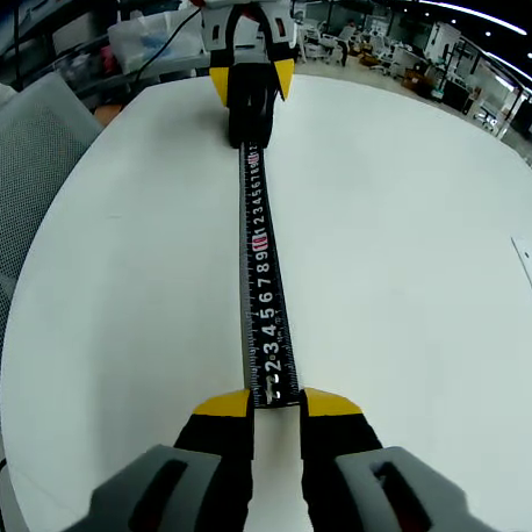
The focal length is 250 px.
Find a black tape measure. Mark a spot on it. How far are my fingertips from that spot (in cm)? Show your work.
Where the fingertips would meet: pixel (288, 386), depth ≈ 12.5 cm
Black tape measure: pixel (274, 386), depth ≈ 11.4 cm
Ahead = object depth - fingertip depth = 11.4 - 12.5 = -1.1 cm
Right of the fingertips ≈ -0.7 cm
Down from the fingertips ≈ -0.6 cm
Total distance = sqrt(ahead^2 + right^2 + down^2) = sqrt((-1.1)^2 + (-0.7)^2 + (-0.6)^2) = 1.4 cm
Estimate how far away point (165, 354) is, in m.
0.131
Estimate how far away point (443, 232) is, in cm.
20.2
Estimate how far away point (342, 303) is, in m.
0.158
